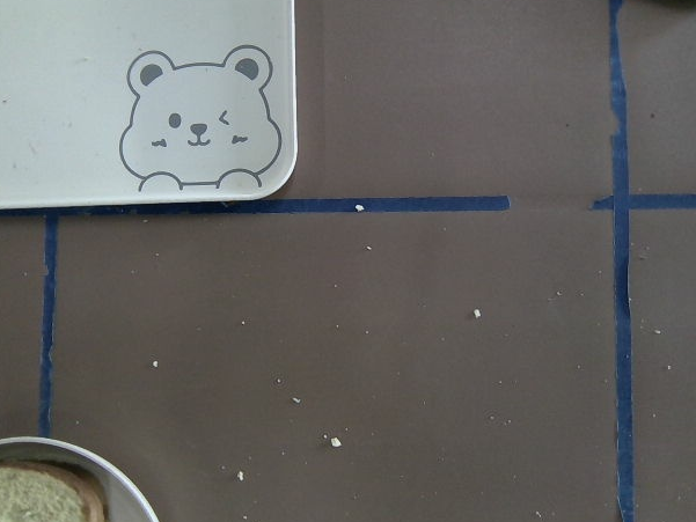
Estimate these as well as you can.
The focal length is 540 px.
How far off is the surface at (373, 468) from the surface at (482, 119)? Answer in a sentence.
The segment joining the surface at (482, 119) and the surface at (373, 468) has a length of 247 mm.
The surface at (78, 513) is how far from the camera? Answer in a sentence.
The surface at (78, 513) appears at a camera distance of 333 mm.
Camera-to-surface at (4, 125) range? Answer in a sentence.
The z-distance from the camera to the surface at (4, 125) is 391 mm.
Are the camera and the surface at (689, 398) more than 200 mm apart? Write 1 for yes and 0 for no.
1
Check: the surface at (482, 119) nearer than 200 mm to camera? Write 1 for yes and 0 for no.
0
